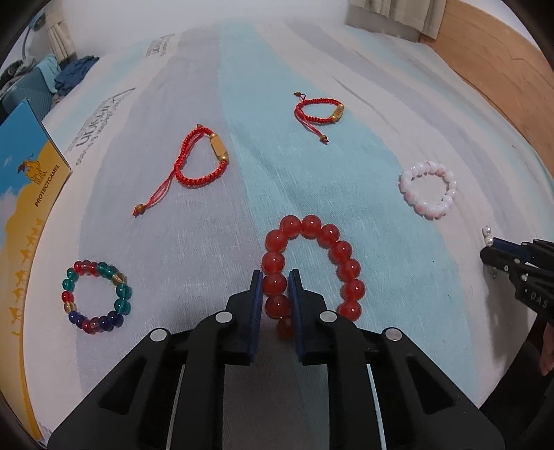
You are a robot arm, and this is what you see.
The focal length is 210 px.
Estimate depth: the surface at (312, 125). A rough figure will do.
Answer:
19 cm
Estimate depth: the surface at (427, 269). A rough figure will do.
Answer:
13 cm
Estimate depth: the surface at (345, 86). A rough figure will do.
Answer:
28 cm
